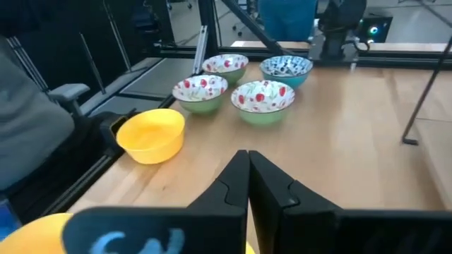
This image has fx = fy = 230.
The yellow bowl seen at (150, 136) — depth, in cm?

45.2 centimetres

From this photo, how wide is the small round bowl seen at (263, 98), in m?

0.117 metres

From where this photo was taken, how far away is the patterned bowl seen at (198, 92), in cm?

55.1 centimetres

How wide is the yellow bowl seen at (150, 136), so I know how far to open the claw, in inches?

4.4 inches

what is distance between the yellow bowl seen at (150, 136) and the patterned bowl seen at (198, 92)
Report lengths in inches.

6.5 inches

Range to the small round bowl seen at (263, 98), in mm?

501 millimetres

